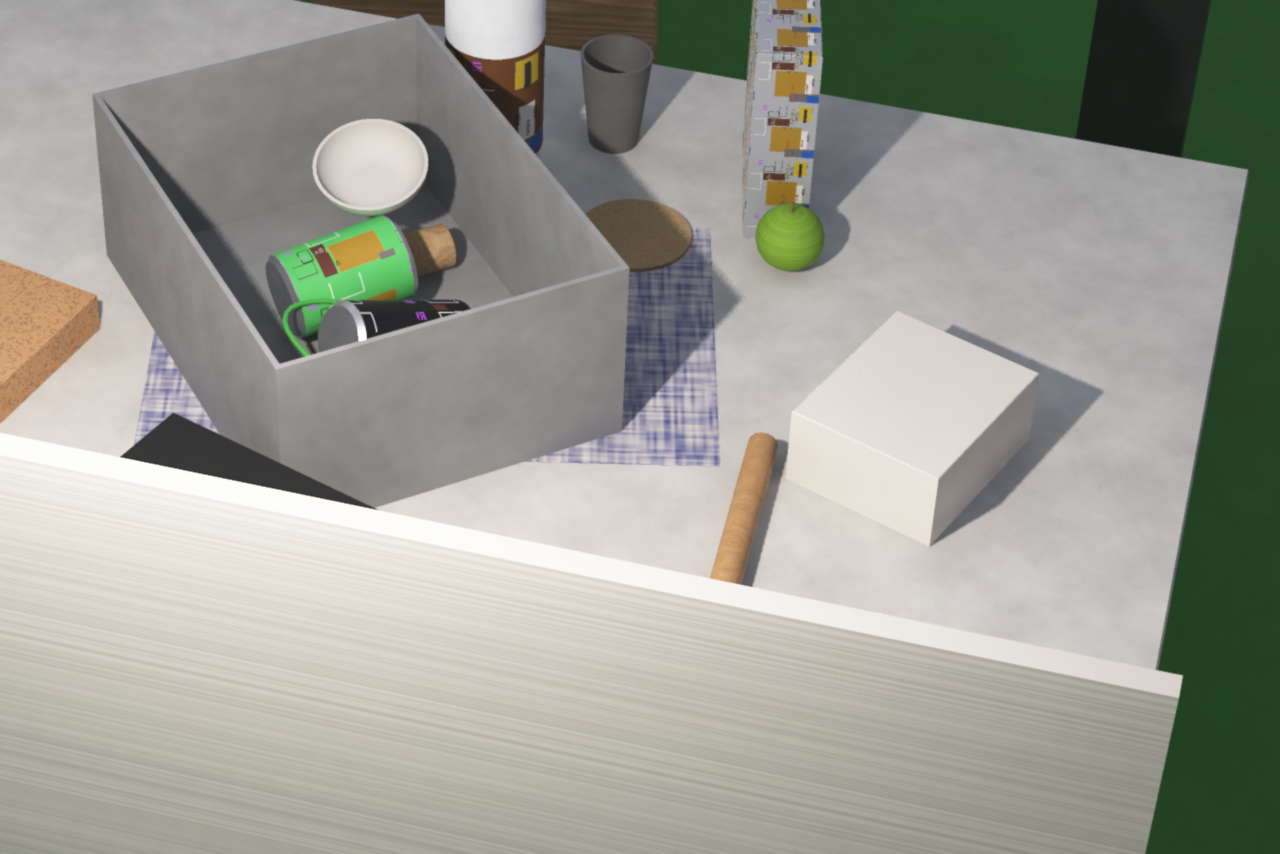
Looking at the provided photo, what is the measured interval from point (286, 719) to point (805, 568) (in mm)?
497

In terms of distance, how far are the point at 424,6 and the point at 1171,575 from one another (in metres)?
1.75

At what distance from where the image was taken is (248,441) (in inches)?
96.83

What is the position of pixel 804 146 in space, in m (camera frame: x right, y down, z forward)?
(0.143, -0.244, 2.698)

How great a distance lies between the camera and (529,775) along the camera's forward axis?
209.5 centimetres

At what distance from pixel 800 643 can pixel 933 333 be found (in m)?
0.65

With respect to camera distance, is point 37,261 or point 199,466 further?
point 37,261

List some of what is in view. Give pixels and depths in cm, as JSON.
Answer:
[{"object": "can", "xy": [342, 271], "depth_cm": 257.1}]

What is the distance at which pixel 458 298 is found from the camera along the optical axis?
8.782 feet

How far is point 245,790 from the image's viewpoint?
218.0 centimetres

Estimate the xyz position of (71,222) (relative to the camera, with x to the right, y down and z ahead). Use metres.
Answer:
(-0.503, -0.181, 2.743)

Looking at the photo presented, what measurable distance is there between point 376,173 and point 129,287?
0.771 ft

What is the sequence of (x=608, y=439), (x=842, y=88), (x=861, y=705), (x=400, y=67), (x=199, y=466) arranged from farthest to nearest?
(x=842, y=88), (x=400, y=67), (x=608, y=439), (x=199, y=466), (x=861, y=705)

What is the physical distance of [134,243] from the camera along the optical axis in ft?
8.56

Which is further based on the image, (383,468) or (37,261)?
(37,261)

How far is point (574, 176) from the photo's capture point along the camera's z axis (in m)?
2.83

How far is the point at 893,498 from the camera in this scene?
2.46 meters

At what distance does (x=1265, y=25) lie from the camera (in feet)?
15.78
